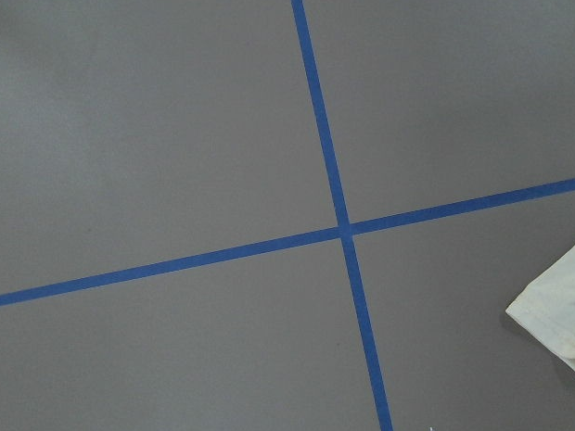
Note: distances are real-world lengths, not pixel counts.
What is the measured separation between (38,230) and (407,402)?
0.364m

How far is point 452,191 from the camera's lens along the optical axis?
36.5cm

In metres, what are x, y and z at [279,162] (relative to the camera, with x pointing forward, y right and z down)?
(0.383, -0.007, -0.047)

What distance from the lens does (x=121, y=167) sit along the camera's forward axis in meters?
0.399

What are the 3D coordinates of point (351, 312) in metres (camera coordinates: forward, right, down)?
(0.367, 0.054, 0.083)

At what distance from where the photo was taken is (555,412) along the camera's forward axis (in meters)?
0.346

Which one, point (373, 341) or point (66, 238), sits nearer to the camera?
point (373, 341)

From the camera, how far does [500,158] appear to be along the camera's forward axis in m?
0.363

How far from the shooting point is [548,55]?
14.36 inches

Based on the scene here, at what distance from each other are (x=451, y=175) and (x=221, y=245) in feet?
0.681

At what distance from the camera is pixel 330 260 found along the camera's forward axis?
37.2 centimetres

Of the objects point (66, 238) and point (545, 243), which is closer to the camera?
point (545, 243)

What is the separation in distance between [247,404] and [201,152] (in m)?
0.226

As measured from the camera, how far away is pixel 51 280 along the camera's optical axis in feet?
1.305

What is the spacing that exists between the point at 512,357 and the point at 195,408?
0.272m

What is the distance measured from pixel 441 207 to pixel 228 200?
185mm

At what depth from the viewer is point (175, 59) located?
401mm

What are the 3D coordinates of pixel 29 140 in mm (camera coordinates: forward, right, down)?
(411, -245, -71)

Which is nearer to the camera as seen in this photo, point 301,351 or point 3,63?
point 301,351

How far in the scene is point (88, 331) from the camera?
15.38 inches

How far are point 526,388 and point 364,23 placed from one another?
0.340 metres
